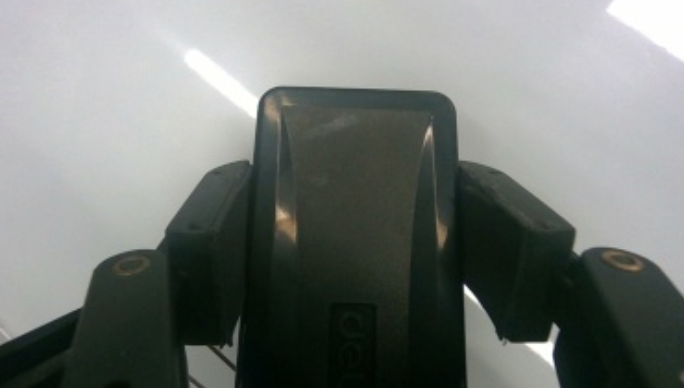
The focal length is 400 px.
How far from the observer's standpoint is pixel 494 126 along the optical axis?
0.137m

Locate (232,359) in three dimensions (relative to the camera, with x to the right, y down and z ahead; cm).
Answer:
(-3.2, 4.8, 11.6)

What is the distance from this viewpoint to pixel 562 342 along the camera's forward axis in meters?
0.070

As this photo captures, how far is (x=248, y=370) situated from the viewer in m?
0.077

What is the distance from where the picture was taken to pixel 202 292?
2.69 inches

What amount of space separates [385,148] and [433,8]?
8.7 centimetres

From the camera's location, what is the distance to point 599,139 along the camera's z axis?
0.137 m

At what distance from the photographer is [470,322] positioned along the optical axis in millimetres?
122

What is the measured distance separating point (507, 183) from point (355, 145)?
0.110 feet

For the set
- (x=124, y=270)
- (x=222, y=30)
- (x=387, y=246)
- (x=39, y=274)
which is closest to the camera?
(x=124, y=270)

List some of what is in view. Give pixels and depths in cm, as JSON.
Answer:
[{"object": "black eraser", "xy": [355, 252], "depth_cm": 8.2}]

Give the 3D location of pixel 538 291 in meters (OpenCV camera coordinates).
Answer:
(0.035, 0.017, 0.072)

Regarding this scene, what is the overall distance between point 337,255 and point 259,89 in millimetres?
78

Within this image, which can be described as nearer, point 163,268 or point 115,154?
point 163,268

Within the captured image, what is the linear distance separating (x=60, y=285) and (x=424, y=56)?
140mm

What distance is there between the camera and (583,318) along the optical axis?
64 mm

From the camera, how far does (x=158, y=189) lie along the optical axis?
126mm

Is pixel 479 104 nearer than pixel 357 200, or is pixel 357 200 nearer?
pixel 357 200
